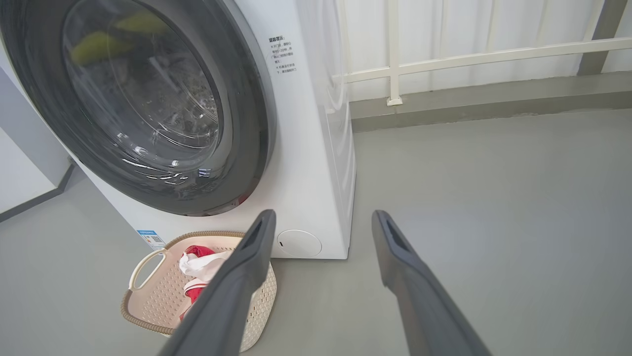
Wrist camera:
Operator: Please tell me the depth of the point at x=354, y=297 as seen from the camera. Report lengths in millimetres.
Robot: 501
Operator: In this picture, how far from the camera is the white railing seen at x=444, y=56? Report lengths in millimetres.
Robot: 1015
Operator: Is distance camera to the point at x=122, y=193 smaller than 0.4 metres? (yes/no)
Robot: No.
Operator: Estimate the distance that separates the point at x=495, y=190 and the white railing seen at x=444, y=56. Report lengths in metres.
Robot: 0.654
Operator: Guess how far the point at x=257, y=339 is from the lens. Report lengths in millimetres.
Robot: 447
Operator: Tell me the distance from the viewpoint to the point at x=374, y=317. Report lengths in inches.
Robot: 18.1
